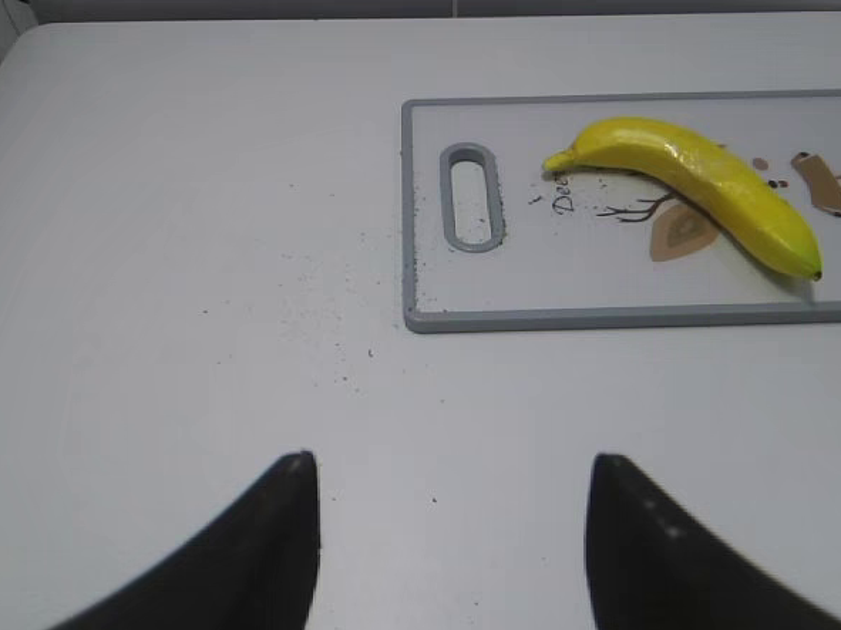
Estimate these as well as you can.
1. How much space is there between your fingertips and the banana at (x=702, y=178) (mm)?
390
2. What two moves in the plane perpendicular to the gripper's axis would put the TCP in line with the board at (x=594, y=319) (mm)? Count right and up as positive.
[87, -71]
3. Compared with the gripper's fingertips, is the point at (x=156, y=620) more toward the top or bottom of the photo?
bottom
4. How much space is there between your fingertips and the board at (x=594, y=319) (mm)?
309
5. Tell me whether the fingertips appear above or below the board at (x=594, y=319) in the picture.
below
